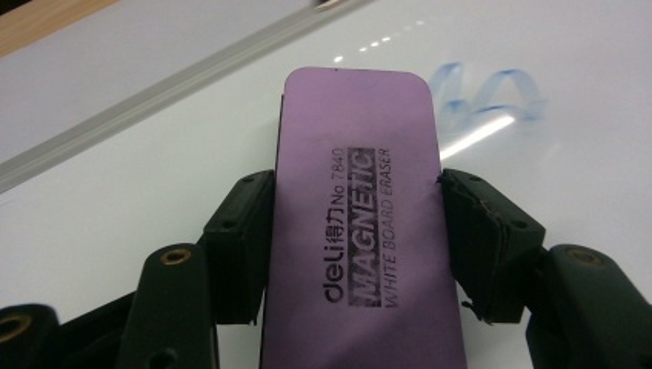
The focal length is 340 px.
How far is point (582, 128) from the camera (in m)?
0.128
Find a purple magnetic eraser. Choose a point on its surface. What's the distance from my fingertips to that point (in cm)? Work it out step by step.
Where the fingertips would meet: pixel (354, 206), depth ≈ 11.4 cm
Purple magnetic eraser: pixel (363, 311), depth ≈ 7.7 cm
Ahead = object depth - fingertip depth = 7.7 - 11.4 = -3.7 cm
Right of the fingertips ≈ -0.1 cm
Down from the fingertips ≈ 2.2 cm
Total distance = sqrt(ahead^2 + right^2 + down^2) = sqrt((-3.7)^2 + (-0.1)^2 + 2.2^2) = 4.3 cm
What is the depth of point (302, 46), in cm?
16.9
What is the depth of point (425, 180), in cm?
9.1
